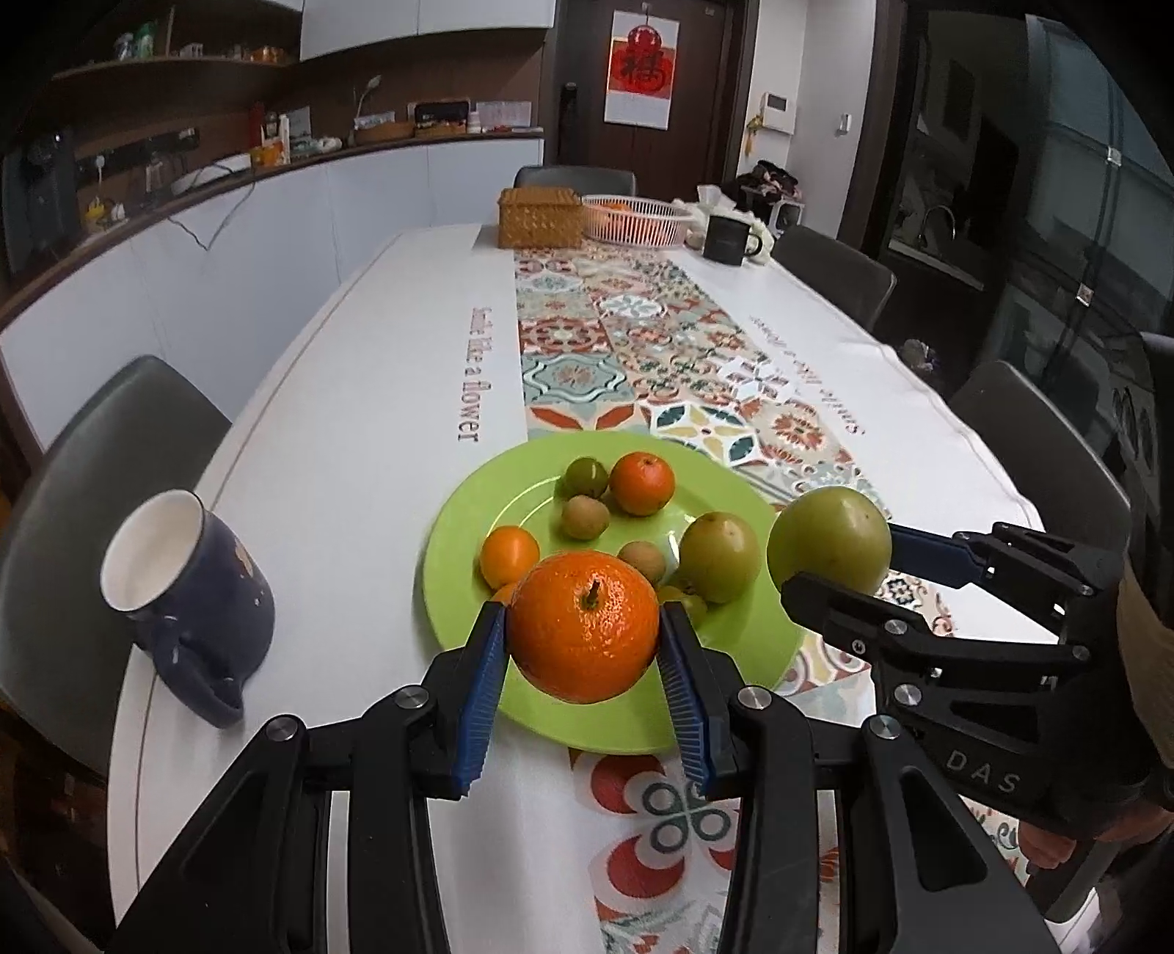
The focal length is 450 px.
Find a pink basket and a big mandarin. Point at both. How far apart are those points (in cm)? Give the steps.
Pink basket: at (650, 223), depth ≈ 74.9 cm
Big mandarin: at (585, 617), depth ≈ 10.2 cm
Difference across the image ≈ 57.4 cm
Depth difference = 74.9 − 10.2 = 64.7 cm
Total distance = √(difference across the image² + depth difference²) = √(57.4² + 64.7²) = 86.5 cm
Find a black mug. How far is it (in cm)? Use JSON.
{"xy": [213, 621], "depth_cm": 15.7}
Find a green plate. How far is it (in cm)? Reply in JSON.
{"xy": [511, 488], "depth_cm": 28.4}
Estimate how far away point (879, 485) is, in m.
0.34
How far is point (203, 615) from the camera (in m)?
0.15
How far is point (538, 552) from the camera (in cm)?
24.3
